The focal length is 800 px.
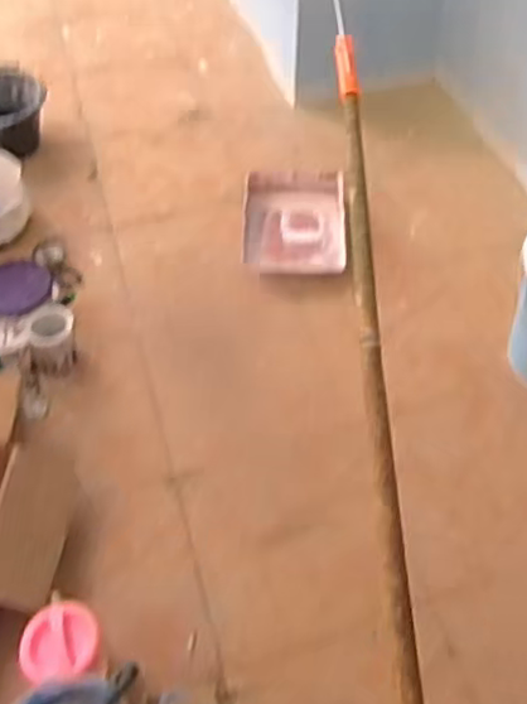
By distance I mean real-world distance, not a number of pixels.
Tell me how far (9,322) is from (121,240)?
0.392 meters

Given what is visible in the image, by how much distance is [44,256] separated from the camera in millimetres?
2194

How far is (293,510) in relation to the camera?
1.763 metres

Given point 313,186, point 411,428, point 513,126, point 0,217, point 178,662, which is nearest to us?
point 178,662

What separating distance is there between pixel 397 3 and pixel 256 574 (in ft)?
5.962

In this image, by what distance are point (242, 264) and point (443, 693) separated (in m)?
1.121

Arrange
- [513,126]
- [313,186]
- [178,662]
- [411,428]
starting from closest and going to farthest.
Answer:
1. [178,662]
2. [411,428]
3. [313,186]
4. [513,126]

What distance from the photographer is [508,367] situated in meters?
1.946

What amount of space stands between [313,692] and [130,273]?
1136 millimetres

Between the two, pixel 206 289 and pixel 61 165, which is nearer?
pixel 206 289

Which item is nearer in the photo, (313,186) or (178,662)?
(178,662)

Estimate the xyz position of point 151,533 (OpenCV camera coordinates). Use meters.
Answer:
(-0.226, 0.360, 1.732)

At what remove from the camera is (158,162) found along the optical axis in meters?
2.497

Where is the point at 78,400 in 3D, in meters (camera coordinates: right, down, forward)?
(-0.434, 0.105, 1.948)

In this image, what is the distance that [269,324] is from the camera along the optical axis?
2.012 m

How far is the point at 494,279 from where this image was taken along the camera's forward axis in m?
2.126

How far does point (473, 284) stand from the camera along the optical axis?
2115 mm

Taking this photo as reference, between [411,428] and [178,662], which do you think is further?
[411,428]

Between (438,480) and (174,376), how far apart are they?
26.17 inches

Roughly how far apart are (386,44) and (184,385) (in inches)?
54.82

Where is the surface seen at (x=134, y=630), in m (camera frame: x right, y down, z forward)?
(-0.239, 0.508, 1.613)

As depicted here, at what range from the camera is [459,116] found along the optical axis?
258.4 centimetres

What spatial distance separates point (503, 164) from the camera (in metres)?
2.427
